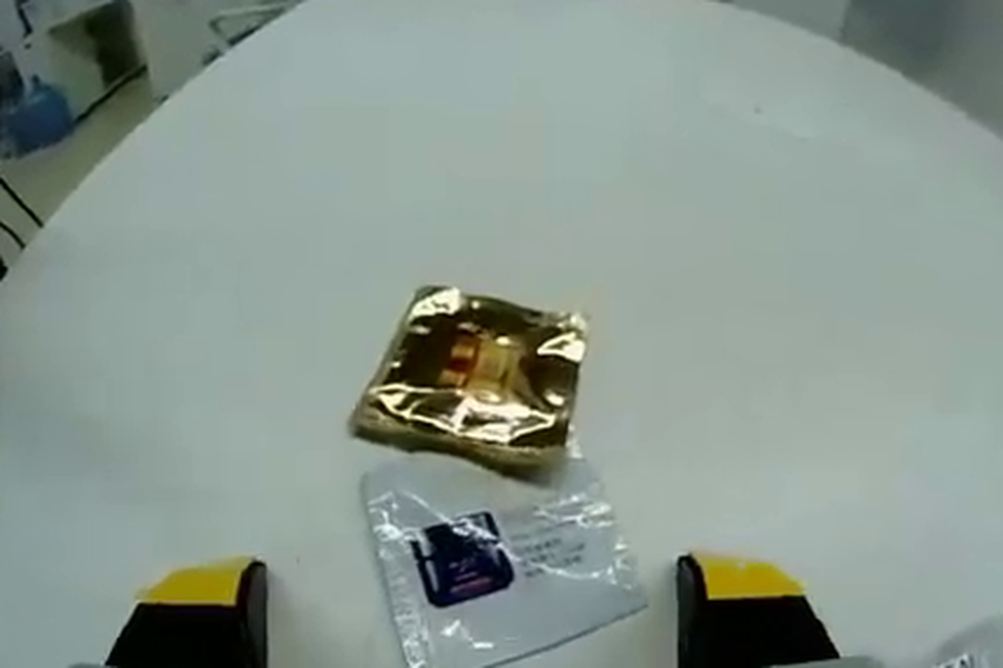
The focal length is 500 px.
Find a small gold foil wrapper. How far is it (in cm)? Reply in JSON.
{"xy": [480, 374], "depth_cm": 15.7}
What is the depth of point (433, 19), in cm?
41.6
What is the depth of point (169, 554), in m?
0.120
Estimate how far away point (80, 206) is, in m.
0.239
